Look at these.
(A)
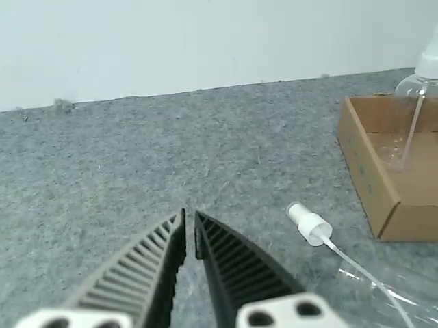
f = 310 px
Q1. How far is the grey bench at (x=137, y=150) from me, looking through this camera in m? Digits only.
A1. 0.469

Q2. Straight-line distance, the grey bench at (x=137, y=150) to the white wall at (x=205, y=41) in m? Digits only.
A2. 0.245

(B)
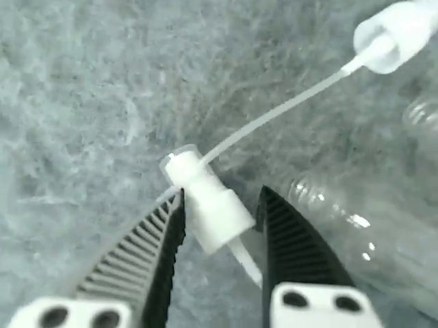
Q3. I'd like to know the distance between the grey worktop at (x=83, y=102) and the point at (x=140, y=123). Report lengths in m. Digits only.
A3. 0.024

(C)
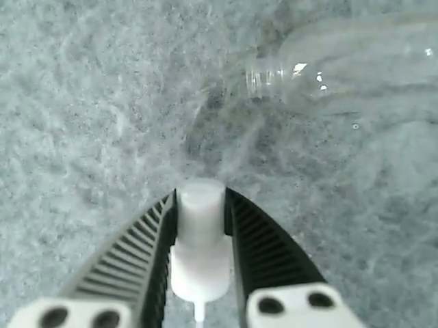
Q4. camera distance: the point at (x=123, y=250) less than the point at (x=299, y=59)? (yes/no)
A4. yes

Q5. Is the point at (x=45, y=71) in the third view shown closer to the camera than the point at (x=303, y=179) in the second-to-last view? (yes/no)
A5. no

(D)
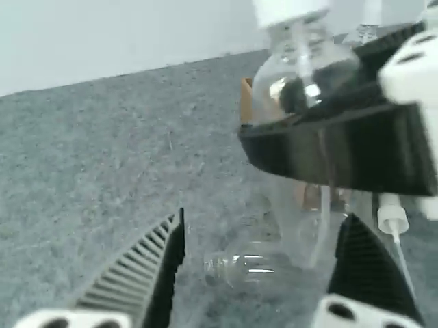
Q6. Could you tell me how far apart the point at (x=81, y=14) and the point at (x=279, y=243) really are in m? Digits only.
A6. 0.352

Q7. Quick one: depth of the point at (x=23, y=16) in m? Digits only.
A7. 0.359

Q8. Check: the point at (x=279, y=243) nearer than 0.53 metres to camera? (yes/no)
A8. yes

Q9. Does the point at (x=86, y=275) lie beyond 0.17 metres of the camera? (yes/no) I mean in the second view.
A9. no

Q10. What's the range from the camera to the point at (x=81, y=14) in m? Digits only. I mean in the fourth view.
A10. 0.376

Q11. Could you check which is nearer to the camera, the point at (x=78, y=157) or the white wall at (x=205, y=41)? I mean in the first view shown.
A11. point at (x=78, y=157)

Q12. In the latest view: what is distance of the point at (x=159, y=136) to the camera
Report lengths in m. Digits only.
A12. 0.310

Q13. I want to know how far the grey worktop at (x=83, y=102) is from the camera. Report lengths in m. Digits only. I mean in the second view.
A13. 0.125

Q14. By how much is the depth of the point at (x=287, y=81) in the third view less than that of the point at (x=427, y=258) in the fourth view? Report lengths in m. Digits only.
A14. 0.074

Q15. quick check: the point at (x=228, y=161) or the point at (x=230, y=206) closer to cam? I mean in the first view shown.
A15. point at (x=230, y=206)

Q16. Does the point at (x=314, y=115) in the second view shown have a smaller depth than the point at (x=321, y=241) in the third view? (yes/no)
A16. yes

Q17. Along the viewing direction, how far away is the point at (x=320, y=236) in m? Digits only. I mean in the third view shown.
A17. 0.164

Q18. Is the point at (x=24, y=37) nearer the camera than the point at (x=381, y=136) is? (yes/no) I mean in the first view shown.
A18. no

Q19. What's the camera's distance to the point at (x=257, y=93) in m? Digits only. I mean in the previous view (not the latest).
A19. 0.160

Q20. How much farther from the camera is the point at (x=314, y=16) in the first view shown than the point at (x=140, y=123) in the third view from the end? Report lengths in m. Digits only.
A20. 0.412

